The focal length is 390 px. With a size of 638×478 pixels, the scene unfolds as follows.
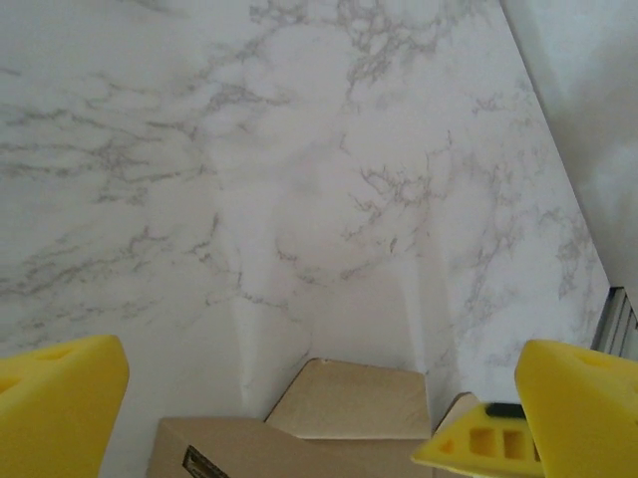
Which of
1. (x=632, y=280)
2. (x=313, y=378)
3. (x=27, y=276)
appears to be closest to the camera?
(x=27, y=276)

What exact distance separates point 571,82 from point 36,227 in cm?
68.4

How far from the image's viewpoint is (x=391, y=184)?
0.323m

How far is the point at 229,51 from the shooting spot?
247mm

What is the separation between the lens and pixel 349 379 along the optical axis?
251mm

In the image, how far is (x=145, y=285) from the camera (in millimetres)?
192

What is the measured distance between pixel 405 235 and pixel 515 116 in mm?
303

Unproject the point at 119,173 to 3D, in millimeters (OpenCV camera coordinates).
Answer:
(-99, -32, 194)

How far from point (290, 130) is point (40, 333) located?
182 mm

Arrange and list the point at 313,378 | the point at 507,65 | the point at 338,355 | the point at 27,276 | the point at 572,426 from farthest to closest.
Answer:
the point at 507,65 → the point at 338,355 → the point at 313,378 → the point at 27,276 → the point at 572,426

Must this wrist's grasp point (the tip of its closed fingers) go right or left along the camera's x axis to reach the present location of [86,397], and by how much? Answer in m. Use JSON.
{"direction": "left", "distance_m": 0.049}

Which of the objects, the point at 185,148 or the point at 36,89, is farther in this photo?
the point at 185,148

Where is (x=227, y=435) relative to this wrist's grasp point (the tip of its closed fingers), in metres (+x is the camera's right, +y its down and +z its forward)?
(-0.041, 0.059, 0.078)

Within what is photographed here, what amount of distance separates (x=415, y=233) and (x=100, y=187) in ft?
0.780

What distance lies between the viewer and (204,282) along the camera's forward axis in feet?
0.694

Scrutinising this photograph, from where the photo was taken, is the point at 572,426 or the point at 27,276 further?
the point at 27,276

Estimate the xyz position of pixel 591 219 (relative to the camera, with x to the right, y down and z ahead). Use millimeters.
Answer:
(456, -30, 643)

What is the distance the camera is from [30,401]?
6.6 centimetres

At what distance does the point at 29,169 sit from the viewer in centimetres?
17.1

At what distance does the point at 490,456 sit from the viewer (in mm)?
158

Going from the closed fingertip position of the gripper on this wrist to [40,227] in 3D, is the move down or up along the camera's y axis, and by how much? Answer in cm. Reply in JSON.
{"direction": "up", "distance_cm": 3.4}

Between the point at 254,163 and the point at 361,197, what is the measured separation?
0.301ft

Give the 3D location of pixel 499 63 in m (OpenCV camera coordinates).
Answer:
(0.237, -0.227, 0.504)

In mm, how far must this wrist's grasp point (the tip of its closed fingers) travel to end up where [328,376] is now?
158

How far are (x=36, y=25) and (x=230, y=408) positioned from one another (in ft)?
0.695

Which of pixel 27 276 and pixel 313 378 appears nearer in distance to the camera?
pixel 27 276

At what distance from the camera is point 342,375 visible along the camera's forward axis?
248 millimetres
